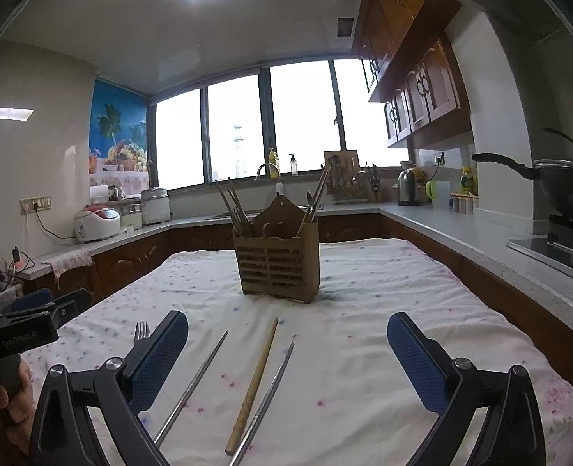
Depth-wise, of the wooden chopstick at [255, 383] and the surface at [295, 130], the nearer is the wooden chopstick at [255, 383].
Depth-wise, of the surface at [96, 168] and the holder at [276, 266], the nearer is the holder at [276, 266].
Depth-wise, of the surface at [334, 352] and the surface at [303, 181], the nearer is the surface at [334, 352].
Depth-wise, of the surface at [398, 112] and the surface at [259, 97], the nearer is the surface at [398, 112].
